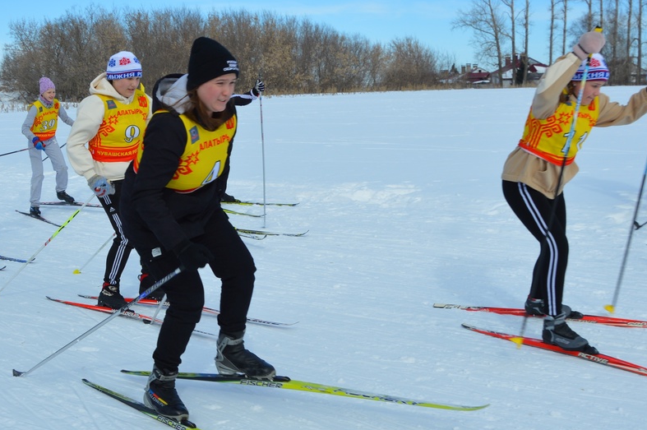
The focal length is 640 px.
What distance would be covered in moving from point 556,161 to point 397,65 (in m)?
46.1

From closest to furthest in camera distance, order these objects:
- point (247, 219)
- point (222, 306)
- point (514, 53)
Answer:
1. point (222, 306)
2. point (247, 219)
3. point (514, 53)

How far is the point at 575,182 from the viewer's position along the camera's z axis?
29.8ft

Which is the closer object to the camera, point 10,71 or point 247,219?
point 247,219

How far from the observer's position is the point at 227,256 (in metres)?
3.19

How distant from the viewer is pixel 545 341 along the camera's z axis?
4.13 metres

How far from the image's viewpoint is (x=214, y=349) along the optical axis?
4.19 metres

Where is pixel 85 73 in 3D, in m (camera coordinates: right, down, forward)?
(-14.94, -8.87, 39.94)

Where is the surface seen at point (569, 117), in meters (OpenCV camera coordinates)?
(1.53, -0.61, 4.11)

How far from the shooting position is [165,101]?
289cm

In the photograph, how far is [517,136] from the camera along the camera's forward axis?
14.0 m

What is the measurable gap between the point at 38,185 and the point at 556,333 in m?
7.94

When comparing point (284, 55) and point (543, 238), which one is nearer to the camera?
point (543, 238)

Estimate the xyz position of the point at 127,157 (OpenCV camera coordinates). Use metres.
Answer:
(-1.60, -0.47, 5.18)

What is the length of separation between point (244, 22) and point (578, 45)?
44375mm

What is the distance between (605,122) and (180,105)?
300 cm

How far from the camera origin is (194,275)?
3.01 meters

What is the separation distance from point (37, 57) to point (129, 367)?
43.0m

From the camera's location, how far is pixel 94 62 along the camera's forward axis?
40081mm

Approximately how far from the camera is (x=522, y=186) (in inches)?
166

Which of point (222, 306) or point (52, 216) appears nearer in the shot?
point (222, 306)

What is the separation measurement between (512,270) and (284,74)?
3938 centimetres

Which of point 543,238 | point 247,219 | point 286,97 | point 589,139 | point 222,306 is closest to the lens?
point 222,306
